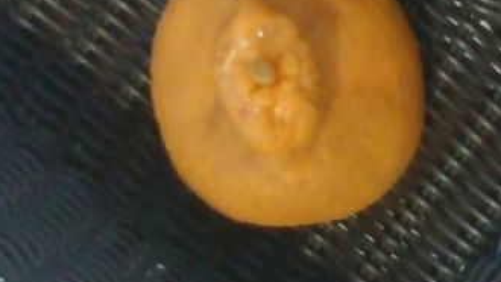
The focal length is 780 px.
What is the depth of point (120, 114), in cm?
31.4
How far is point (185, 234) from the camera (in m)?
0.31
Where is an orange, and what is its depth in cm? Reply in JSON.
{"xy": [286, 78], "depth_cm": 23.9}
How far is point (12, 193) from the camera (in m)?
0.28
